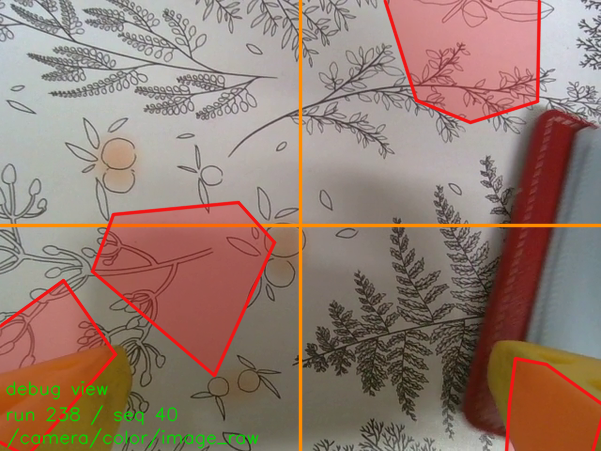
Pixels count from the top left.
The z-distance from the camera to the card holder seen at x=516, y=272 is 11.4 centimetres.
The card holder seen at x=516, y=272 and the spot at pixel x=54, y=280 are 14.1 centimetres apart.
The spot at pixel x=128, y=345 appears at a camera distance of 10.8 centimetres.
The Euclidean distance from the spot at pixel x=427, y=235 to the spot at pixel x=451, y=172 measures 2.3 centimetres.
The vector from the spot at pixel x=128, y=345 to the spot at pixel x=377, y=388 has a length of 7.6 centimetres.
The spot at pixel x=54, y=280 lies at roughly 10.8 centimetres from the camera.
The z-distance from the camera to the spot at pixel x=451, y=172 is 12.0 centimetres.
